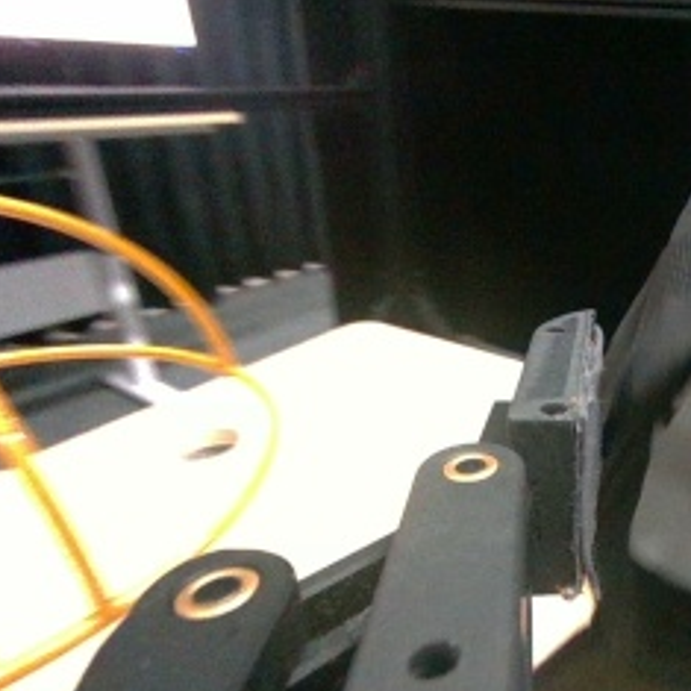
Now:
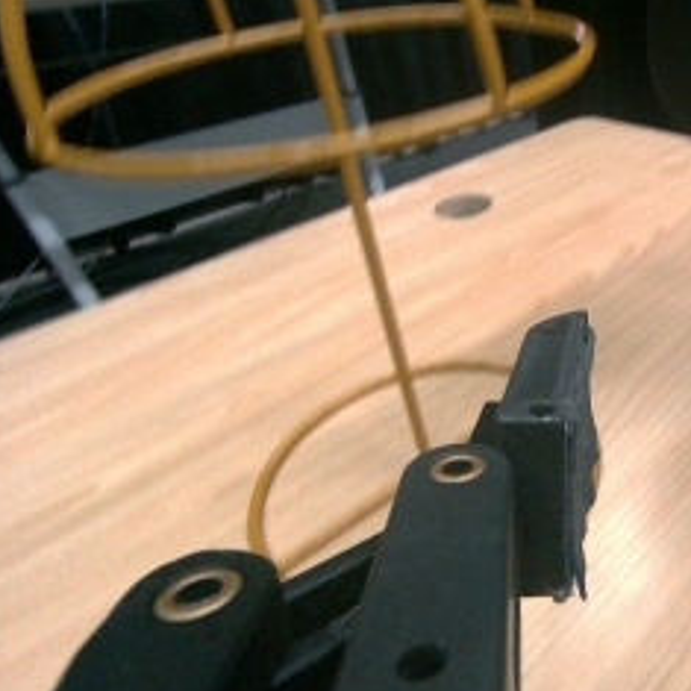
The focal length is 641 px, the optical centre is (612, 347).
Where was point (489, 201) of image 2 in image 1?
[233, 437]
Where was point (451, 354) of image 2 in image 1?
hidden
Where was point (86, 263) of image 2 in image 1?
out of view
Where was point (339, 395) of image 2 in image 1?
out of view
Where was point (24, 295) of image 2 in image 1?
out of view
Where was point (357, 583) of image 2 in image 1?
on the gripper
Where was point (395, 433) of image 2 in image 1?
out of view
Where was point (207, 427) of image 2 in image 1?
out of view
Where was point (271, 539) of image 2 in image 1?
out of view
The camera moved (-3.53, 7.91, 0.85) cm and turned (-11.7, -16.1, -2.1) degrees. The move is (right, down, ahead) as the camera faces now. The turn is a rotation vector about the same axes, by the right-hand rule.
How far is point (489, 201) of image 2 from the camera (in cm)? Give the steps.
Same point in image 1: (233, 437)
Lens distortion: small
With the camera's turn undone = (233, 437) rotated by (11.7, 16.1, 2.1) degrees = (448, 293)
Shift in y = 293 - 201 = 92 px
Pixels from centre = 293 - 347 = -54 px
Depth = (focal length × move down - pixels from centre × move ahead) / shift = (641 × 7.91 - (-54) × 0.85) / 92 = (5070.31 - (-45.9)) / 92 = 5116.21 / 92 = 55.6 cm
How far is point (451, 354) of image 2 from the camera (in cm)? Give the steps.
Same point in image 1: hidden, so can't triangulate
Depth by eye ≈ 37.9 cm
